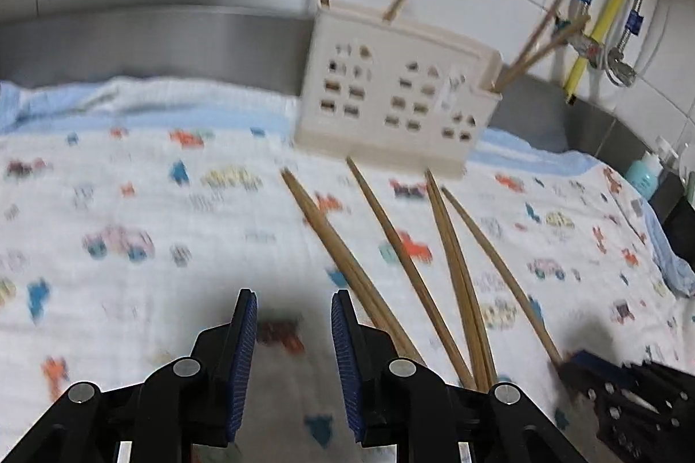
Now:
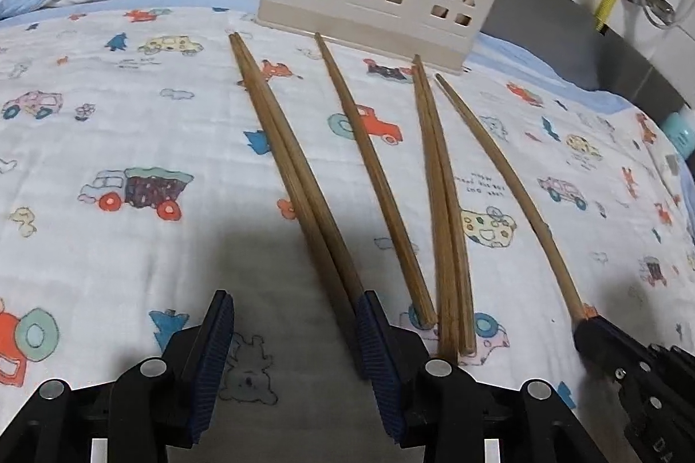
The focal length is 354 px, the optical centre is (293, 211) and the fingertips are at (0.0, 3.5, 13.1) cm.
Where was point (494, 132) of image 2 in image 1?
[493, 232]
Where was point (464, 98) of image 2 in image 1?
[467, 208]
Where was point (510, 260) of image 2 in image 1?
[514, 335]
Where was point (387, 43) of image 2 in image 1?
[404, 161]
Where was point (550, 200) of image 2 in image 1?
[537, 280]
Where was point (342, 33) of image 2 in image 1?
[368, 156]
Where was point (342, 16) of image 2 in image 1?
[370, 142]
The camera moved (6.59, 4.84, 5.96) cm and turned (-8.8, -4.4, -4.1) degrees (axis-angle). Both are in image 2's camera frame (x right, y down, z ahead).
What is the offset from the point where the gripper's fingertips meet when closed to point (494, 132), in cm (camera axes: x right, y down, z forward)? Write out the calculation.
Same point in image 1: (493, 232)
Lens distortion: too large to triangulate
Depth ≈ 23.0 cm
Right of the camera ≈ 15.1 cm
Down from the camera ≈ -5.9 cm
Offset = (right, down, depth) - fingertips = (15.1, -5.9, 23.0) - (0.0, 3.5, 13.1) = (15.1, -9.4, 9.9) cm
If I closed now, would that point be between the fingertips? no
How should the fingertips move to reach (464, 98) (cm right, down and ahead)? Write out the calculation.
Same point in image 1: (467, 208)
Lens distortion: too large to triangulate
Depth ≈ 25.1 cm
Right of the camera ≈ 13.7 cm
Down from the camera ≈ -9.1 cm
Offset = (right, down, depth) - fingertips = (13.7, -9.1, 25.1) - (0.0, 3.5, 13.1) = (13.7, -12.6, 12.0) cm
If I closed now, would that point be between the fingertips? no
